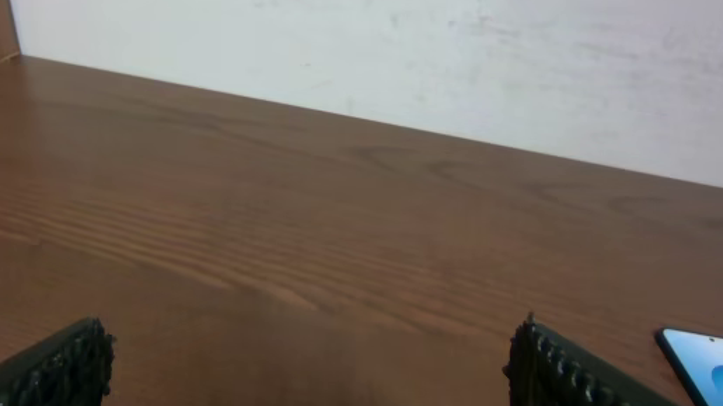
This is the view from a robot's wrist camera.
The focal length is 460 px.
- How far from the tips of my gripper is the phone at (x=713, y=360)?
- 0.367m
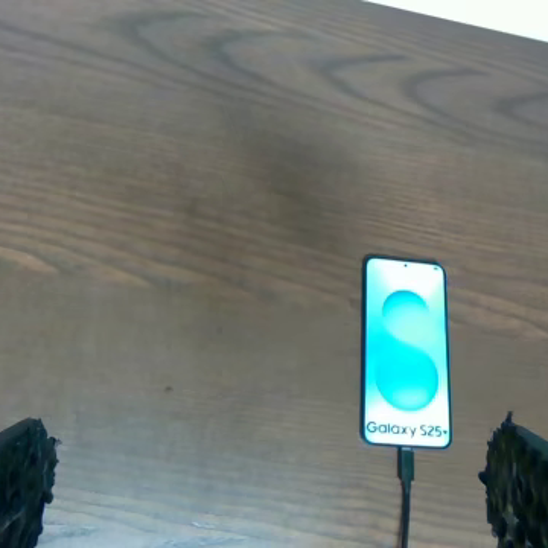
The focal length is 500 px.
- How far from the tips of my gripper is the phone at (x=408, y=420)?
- 0.332m
